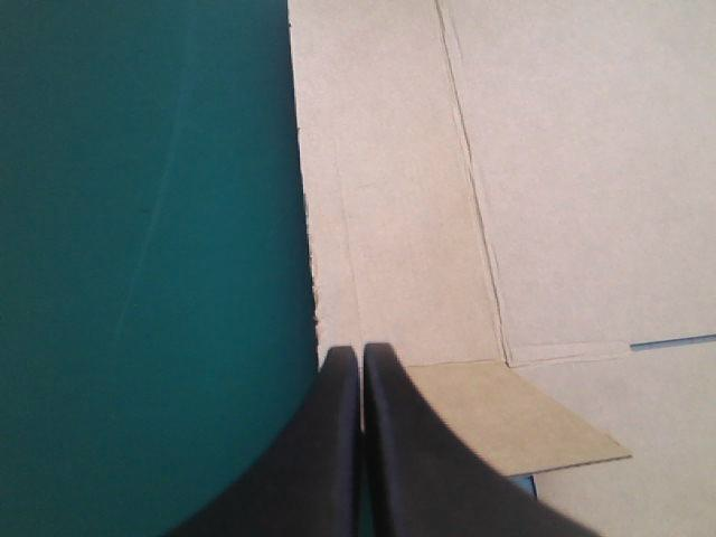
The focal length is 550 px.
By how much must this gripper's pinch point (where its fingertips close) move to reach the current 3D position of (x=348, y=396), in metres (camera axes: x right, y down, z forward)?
(-0.002, -0.005, -0.027)

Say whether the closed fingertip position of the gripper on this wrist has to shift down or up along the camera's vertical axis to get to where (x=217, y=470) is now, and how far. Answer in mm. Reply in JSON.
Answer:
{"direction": "down", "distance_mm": 80}

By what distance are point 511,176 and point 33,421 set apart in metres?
0.29

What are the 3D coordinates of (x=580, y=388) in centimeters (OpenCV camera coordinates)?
(10.9, 7.1, 26.9)

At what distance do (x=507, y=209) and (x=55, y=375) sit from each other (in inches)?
10.15

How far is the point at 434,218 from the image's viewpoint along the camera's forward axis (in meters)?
0.30

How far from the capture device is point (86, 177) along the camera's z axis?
33.7 centimetres

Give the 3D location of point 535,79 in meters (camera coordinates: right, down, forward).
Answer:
(0.108, -0.095, 0.330)

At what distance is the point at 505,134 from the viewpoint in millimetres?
319

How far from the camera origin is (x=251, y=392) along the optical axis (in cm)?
28.3

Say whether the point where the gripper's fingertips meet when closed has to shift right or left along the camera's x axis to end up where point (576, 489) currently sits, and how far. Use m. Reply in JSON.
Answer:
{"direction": "right", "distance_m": 0.099}

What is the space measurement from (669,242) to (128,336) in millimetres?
289

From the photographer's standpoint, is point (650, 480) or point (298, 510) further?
point (650, 480)

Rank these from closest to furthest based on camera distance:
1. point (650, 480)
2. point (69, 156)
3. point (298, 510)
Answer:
point (298, 510) < point (650, 480) < point (69, 156)

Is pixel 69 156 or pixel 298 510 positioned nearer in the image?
pixel 298 510

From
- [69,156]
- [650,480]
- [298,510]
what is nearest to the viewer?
[298,510]

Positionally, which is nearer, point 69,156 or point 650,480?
point 650,480

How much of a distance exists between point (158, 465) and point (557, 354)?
8.05 inches

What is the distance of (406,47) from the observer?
34.5 cm

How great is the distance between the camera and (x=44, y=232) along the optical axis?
327 millimetres

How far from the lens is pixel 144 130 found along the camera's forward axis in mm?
345

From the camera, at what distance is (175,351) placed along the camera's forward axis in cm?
29.4

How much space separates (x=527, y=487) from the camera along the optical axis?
253 millimetres

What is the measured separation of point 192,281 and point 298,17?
179 mm

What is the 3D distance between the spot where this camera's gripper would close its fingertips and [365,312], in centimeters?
16.0

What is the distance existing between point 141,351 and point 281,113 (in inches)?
6.28

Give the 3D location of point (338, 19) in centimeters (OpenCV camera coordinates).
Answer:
(-1.0, -14.1, 35.4)
